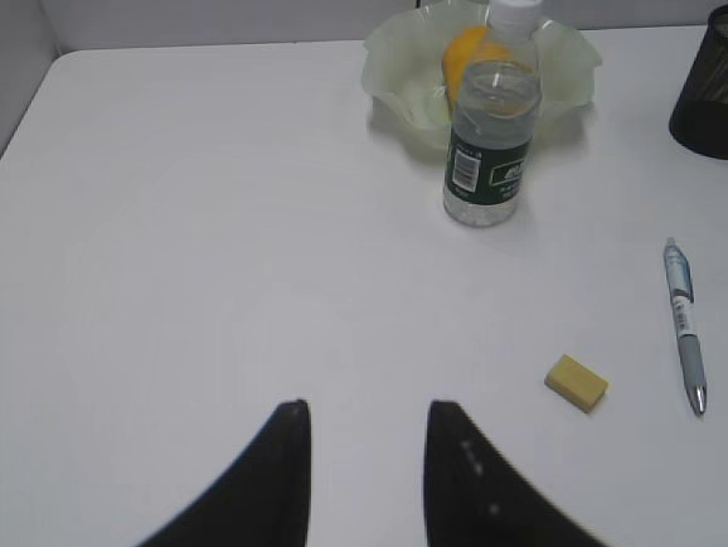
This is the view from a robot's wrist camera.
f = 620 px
1. Would the hand remain short of the eraser following a 4.1 inches forward move along its axis?
yes
2. Is the blue pen still farther away than 5 inches along the line the tool tip is pointing?
yes
3. does the gripper need to shift left to line up with the eraser
no
4. Left or right of the claw is the blue pen?
right
